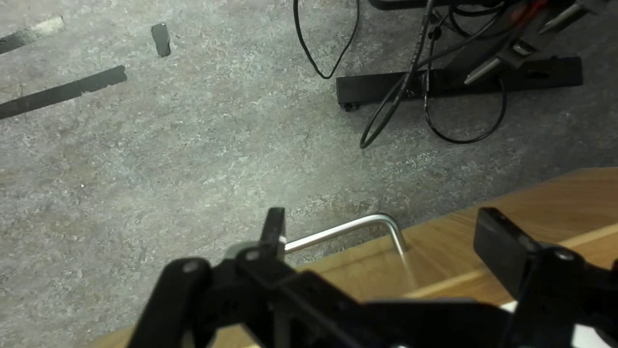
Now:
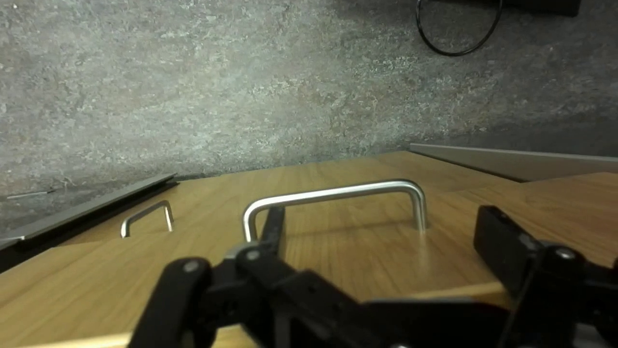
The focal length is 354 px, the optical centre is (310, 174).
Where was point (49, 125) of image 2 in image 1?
[119, 281]
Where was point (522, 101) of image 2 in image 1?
[554, 168]
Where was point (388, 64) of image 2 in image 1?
[411, 163]
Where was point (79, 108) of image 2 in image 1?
[142, 261]
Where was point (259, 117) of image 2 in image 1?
[301, 237]
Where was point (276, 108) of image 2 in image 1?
[316, 224]
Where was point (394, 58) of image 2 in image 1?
[415, 157]
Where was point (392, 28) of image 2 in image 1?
[406, 130]
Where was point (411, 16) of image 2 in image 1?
[421, 116]
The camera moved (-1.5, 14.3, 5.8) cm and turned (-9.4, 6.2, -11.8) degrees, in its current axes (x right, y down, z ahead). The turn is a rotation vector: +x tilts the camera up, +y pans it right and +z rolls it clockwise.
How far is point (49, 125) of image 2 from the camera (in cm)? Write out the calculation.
Match in image 1: (119, 281)
Lens distortion: small
Corrected for the turn = (119, 281) rotated by (9.4, -6.2, 11.8) degrees = (60, 179)
Disparity in y = 179 - 125 = 54 px
Pixels from centre = 179 - 174 = 5 px
Depth = (focal length × move down - pixels from centre × move ahead) / disparity = (354 × 14.3 - 5 × 5.8) / 54 = (5062.2 - 29) / 54 = 5033.2 / 54 = 93.2 cm
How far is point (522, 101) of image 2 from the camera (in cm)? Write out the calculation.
Match in image 1: (554, 168)
Lens distortion: small
Corrected for the turn = (554, 168) rotated by (9.4, -6.2, 11.8) degrees = (505, 156)
Disparity in y = 156 - 101 = 55 px
Pixels from centre = 156 - 174 = -18 px
Depth = (focal length × move down - pixels from centre × move ahead) / disparity = (354 × 14.3 - (-18) × 5.8) / 55 = (5062.2 - (-104.4)) / 55 = 5166.6 / 55 = 93.9 cm
